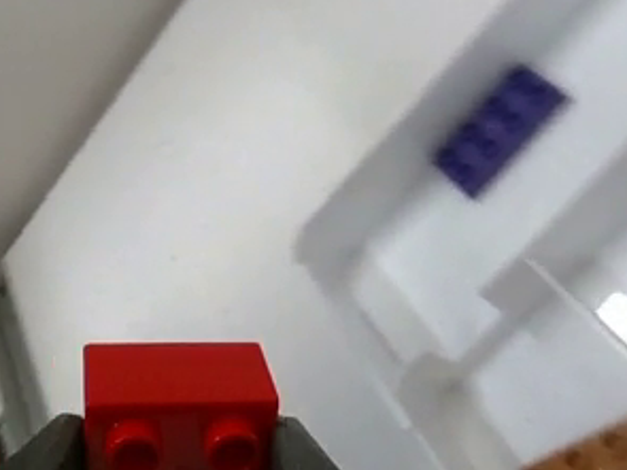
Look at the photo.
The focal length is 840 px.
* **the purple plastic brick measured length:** 62 mm
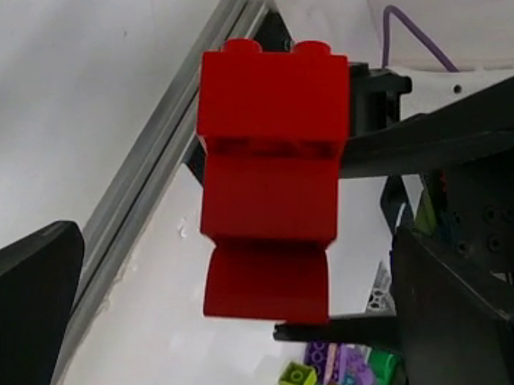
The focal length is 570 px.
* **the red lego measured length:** 65 mm
